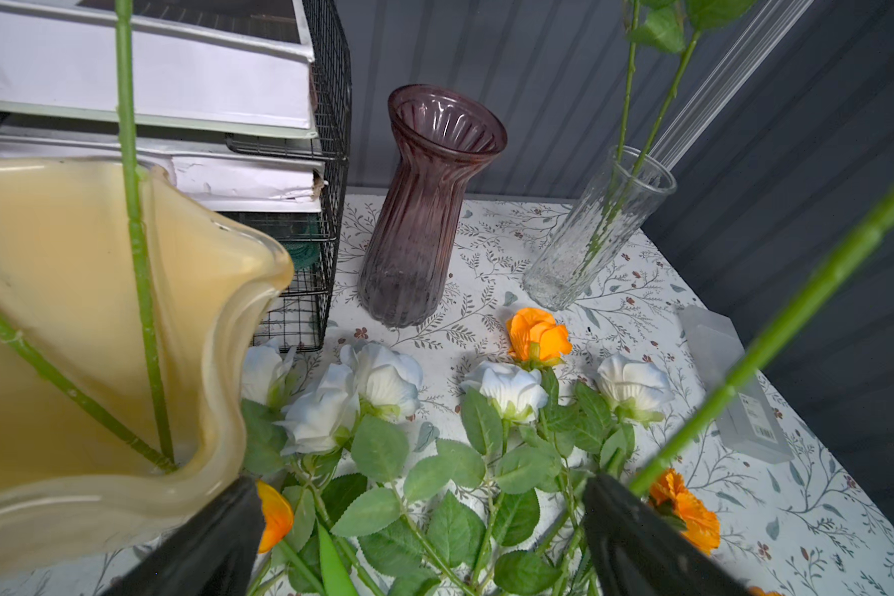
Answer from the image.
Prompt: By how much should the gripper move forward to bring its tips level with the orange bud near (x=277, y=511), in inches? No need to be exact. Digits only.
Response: 3

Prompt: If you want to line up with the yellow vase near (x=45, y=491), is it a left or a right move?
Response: left

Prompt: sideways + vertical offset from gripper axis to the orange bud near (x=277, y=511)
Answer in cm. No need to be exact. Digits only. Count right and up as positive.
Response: (-10, -15)

